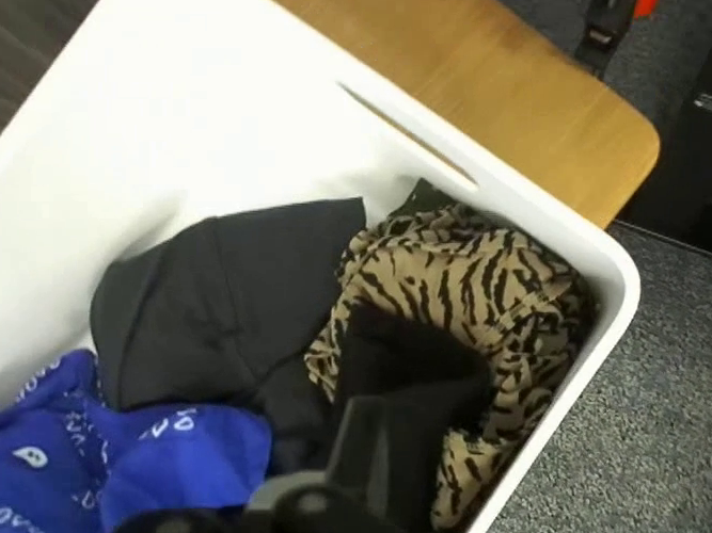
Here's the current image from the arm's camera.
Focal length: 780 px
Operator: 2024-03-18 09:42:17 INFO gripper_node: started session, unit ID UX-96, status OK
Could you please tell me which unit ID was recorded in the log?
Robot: The recorded unit ID is UX-96.
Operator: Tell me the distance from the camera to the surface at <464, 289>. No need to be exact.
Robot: 0.40 m
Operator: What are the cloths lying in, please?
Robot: A white bin.
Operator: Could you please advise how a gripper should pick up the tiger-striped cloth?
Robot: Pinch a raised fold and lift gently.
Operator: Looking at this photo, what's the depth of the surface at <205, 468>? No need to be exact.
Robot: 0.42 m
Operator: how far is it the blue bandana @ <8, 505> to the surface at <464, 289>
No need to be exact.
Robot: 0.26 m
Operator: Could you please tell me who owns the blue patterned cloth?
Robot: I'm sorry, but I can't tell who owns it from the photo.
